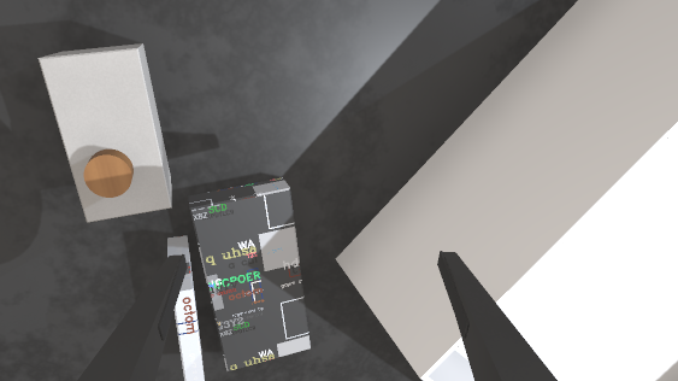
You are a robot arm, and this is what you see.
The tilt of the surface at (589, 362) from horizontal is 0 deg.
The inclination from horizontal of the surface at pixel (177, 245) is 90 deg.
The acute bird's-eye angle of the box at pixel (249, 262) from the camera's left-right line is 85 deg.
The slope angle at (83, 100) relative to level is 0 deg.
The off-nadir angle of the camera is 28 deg.
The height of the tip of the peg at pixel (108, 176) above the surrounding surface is 8 millimetres.
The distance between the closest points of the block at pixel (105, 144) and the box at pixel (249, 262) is 12 millimetres.
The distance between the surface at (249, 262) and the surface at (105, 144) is 90 millimetres.
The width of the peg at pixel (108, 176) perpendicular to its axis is 16 millimetres.
